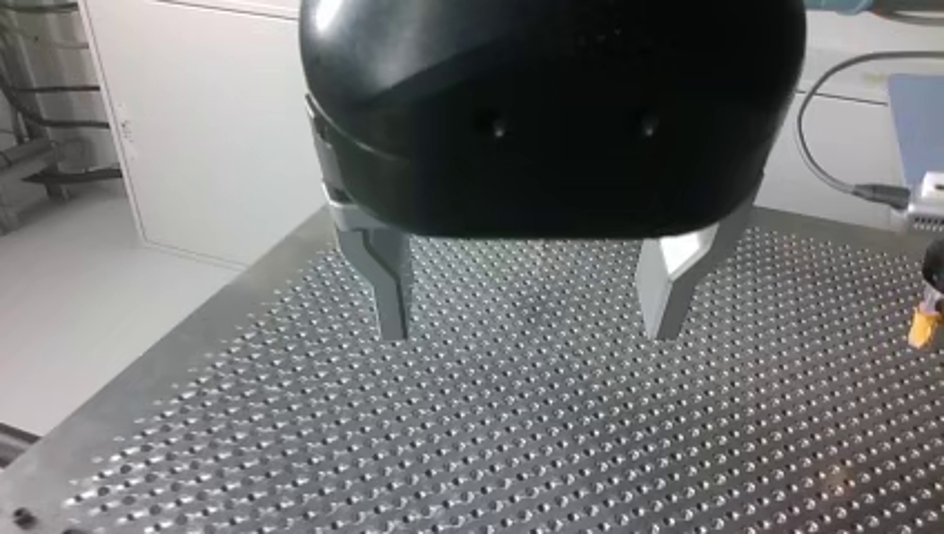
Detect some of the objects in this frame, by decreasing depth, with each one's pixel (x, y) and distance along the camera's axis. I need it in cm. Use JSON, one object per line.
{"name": "white cabinet", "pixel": [219, 154], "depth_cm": 170.5}
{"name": "white cabinet", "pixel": [853, 141], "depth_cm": 117.1}

